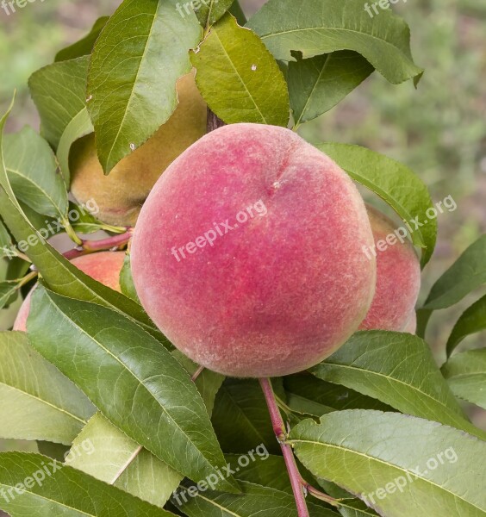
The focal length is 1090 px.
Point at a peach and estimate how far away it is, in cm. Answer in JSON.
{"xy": [254, 253], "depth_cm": 29.6}
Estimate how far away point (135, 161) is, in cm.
37.4
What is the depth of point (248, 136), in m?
0.31
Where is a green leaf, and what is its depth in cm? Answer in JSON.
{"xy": [133, 378], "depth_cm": 33.0}
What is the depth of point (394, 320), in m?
0.37
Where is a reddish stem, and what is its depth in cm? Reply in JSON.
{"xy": [285, 448], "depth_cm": 34.2}
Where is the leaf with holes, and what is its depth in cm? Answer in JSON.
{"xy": [240, 77], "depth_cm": 34.0}
